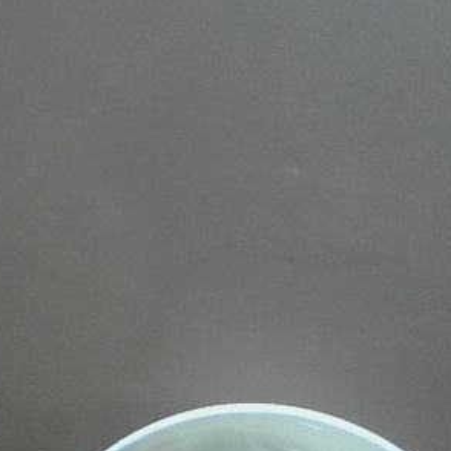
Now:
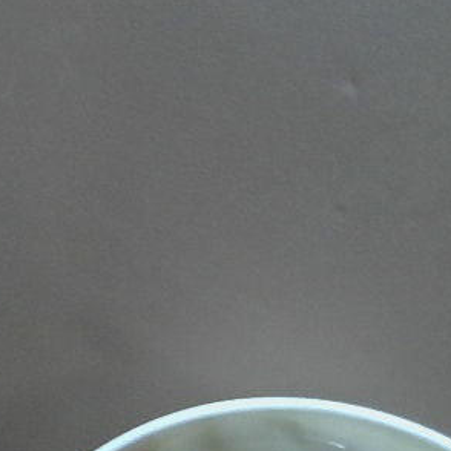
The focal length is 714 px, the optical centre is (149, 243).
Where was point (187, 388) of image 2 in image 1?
[172, 403]
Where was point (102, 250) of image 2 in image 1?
[104, 294]
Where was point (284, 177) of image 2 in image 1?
[246, 236]
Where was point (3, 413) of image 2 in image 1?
[25, 425]
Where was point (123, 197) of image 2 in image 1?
[121, 252]
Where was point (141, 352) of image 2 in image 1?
[136, 374]
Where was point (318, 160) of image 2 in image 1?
[271, 223]
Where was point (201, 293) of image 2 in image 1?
[183, 327]
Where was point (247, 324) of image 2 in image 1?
[219, 351]
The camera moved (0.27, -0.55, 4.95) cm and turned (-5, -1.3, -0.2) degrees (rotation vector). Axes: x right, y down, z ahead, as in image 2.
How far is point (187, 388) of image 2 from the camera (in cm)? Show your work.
In image 1: (172, 403)
Lens distortion: small
Without the rotation = (172, 403) rotated by (5, 1.3, 0.2) degrees = (187, 339)
Parallax in y = 339 - 388 = -49 px
Pixels from centre = 339 - 243 = 96 px
Depth = (focal length * move down - pixels from centre * move ahead) / parallax = (714 * (-0.55) - 96 * 4.95) / (-49) = (-392.7 - 475.2) / (-49) = -867.9 / (-49) = 17.7 cm
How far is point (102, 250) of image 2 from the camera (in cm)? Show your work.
In image 1: (104, 294)
Lens distortion: small
Without the rotation = (104, 294) rotated by (5, 1.3, 0.2) degrees = (120, 231)
Parallax in y = 231 - 250 = -19 px
Pixels from centre = 231 - 243 = -12 px
Depth = (focal length * move down - pixels from centre * move ahead) / parallax = (714 * (-0.55) - (-12) * 4.95) / (-19) = (-392.7 - (-59.4)) / (-19) = -333.3 / (-19) = 17.5 cm
